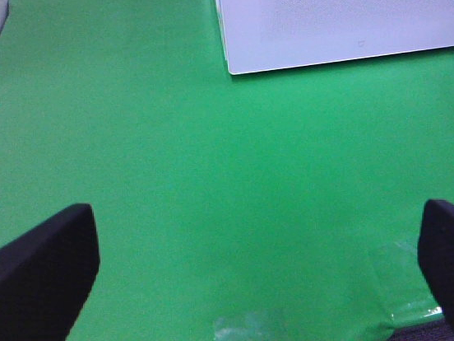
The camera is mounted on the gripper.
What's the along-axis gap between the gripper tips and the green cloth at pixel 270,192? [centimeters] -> 27.2 centimeters.
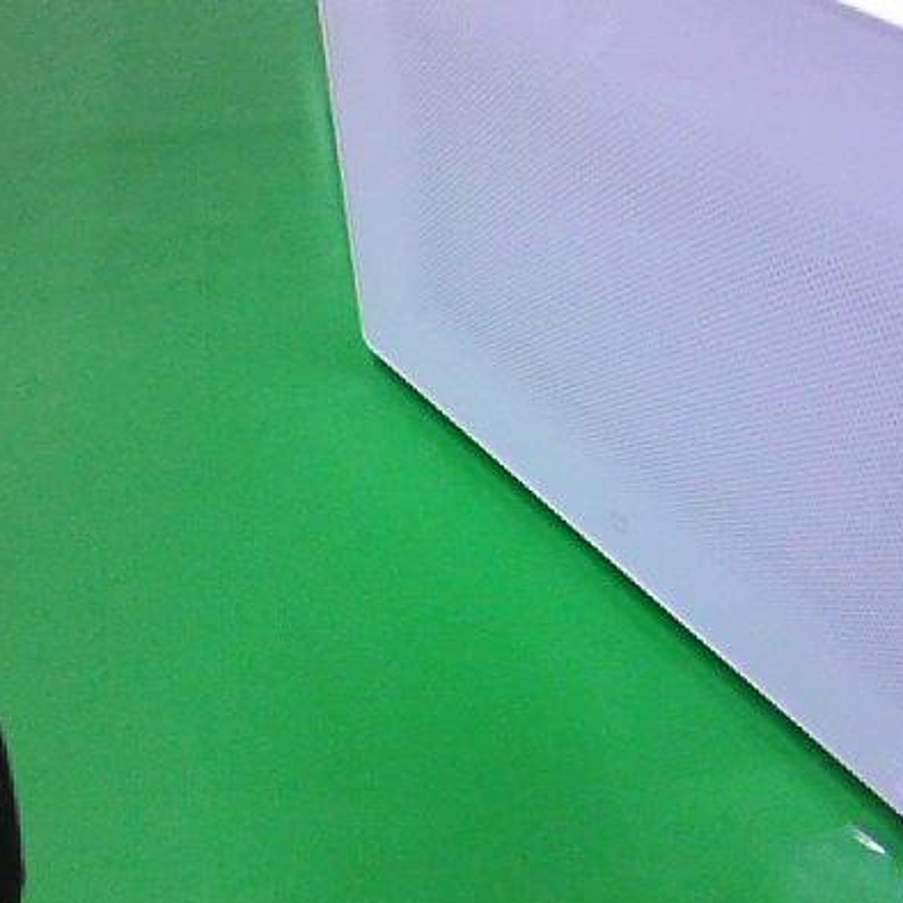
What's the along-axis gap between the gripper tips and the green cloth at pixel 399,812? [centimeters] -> 22.8 centimeters.
